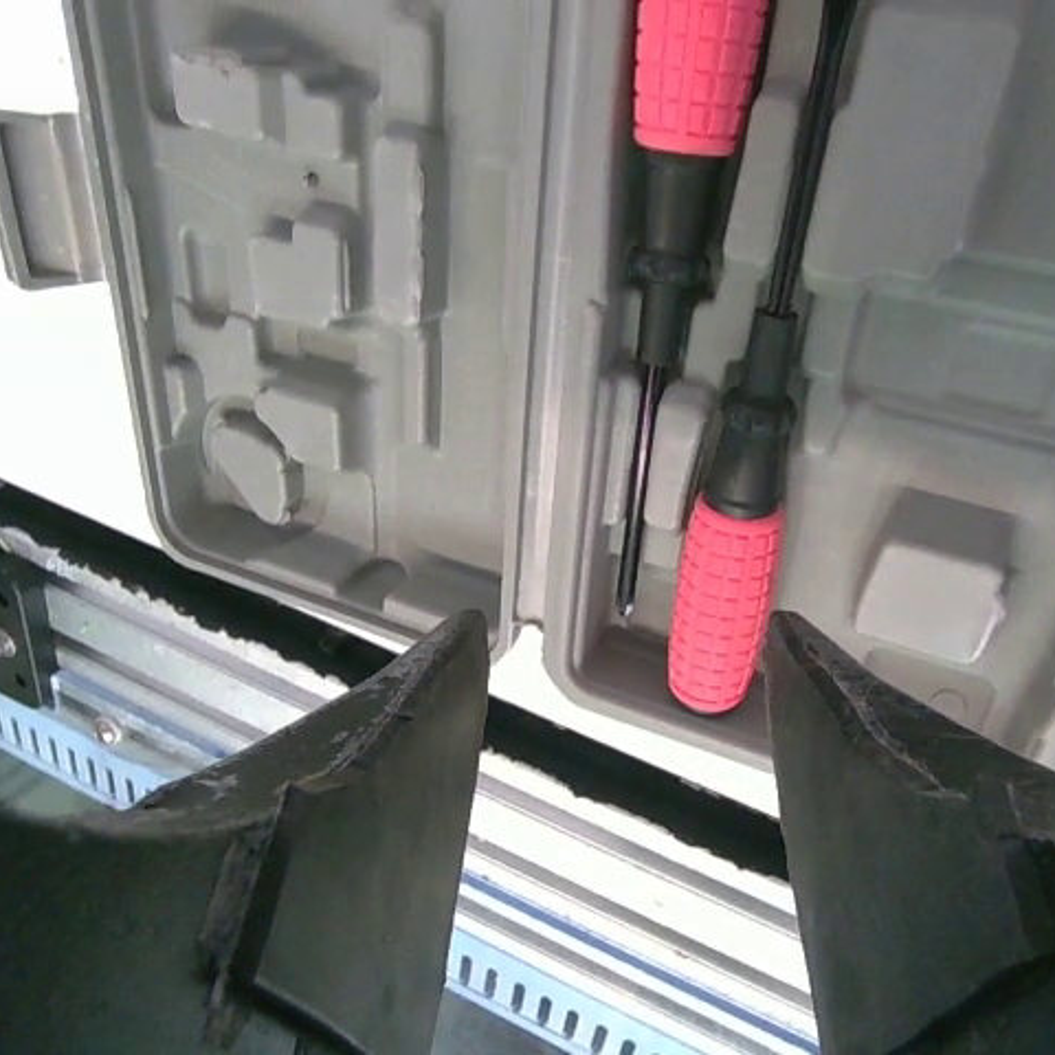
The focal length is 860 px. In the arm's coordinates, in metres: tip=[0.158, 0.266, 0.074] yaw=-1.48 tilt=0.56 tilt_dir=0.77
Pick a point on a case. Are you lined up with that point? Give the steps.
Case: pixel (352, 214)
Where the gripper would land: (701, 519)
Error right in the picture: about -0.089 m
Error up in the picture: about 0.057 m
Picture right, in the arm's axes = (cos(yaw), sin(yaw)) = (cos(-1.48), sin(-1.48)) = (0.091, -0.996)
Picture up, in the arm's axes = (-sin(yaw), cos(yaw)) = (0.996, 0.091)
Move = error right * picture right + error up * picture up = -0.089 * (0.091, -0.996) + 0.057 * (0.996, 0.091) = (0.049, 0.094) m
Goal = tip + move = (0.158, 0.266) + (0.049, 0.094) = (0.207, 0.360) m
Length of the move = sqrt(0.049^2 + 0.094^2) = 0.106 m
Lined up (within 0.02 m)? 0.106 >= 0.02, so no
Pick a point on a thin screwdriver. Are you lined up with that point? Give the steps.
Thin screwdriver: pixel (695, 45)
Where the gripper would land: (701, 519)
Error right in the picture: about -0.004 m
Error up in the picture: about 0.090 m
Picture right, in the arm's axes = (cos(yaw), sin(yaw)) = (cos(-1.48), sin(-1.48)) = (0.091, -0.996)
Picture up, in the arm's axes = (-sin(yaw), cos(yaw)) = (0.996, 0.091)
Move = error right * picture right + error up * picture up = -0.004 * (0.091, -0.996) + 0.090 * (0.996, 0.091) = (0.089, 0.012) m
Goal = tip + move = (0.158, 0.266) + (0.089, 0.012) = (0.247, 0.278) m
Length of the move = sqrt(0.089^2 + 0.012^2) = 0.090 m
Lined up (within 0.02 m)? 0.090 >= 0.02, so no
